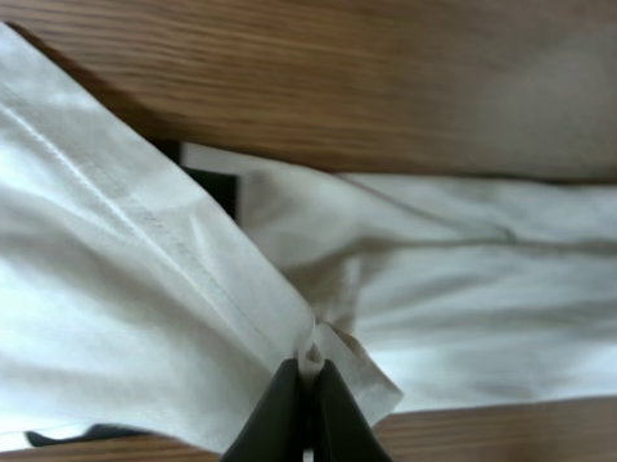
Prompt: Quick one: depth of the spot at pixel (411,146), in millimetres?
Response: It's 177 mm away.

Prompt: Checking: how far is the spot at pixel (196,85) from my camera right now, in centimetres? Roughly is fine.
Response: Maybe 15 cm.

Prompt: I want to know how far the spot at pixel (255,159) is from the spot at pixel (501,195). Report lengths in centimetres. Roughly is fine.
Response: The distance is about 11 cm.

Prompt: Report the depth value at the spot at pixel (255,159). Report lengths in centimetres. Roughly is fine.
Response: 17 cm.

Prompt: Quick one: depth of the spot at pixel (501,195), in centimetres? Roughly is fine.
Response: Its depth is about 19 cm.

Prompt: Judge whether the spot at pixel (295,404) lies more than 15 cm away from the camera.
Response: no

